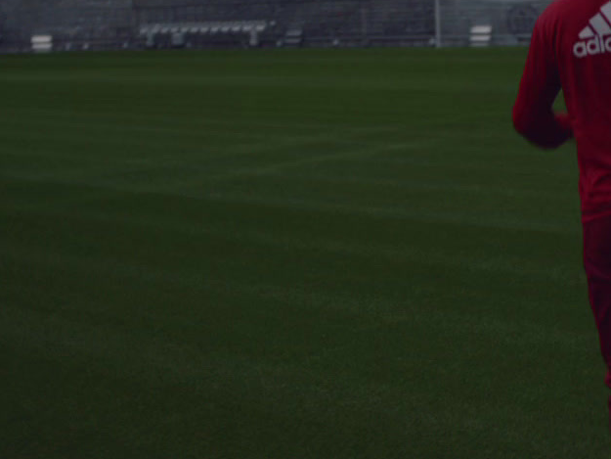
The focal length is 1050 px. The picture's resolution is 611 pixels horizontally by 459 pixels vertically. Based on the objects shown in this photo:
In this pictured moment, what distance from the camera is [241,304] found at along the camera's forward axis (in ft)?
20.1

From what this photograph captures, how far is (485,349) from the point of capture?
5.04m

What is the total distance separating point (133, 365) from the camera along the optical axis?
5.21 m

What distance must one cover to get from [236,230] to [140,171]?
3.33 m

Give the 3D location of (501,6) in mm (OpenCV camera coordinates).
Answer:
(7187, -8193, 37838)

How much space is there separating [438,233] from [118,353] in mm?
2963

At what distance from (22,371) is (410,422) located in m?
2.00

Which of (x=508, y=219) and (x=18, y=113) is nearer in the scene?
(x=508, y=219)

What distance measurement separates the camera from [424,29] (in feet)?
133

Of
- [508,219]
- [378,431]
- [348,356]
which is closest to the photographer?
[378,431]

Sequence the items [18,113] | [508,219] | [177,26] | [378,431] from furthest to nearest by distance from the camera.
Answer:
[177,26] → [18,113] → [508,219] → [378,431]

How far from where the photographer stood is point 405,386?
4642 mm

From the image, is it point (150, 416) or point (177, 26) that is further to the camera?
point (177, 26)

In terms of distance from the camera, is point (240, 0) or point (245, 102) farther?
point (240, 0)

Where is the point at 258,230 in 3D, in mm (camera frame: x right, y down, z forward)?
(-340, 5, 8057)

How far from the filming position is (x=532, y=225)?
775 cm

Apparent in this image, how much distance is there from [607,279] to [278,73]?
23765 millimetres

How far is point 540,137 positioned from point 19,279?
15.0 ft

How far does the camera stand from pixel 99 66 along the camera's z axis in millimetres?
33984

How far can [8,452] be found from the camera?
14.0 ft

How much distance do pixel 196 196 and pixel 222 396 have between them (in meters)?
5.03

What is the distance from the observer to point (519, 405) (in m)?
4.32

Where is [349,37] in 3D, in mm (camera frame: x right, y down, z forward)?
(1799, -7779, 42668)
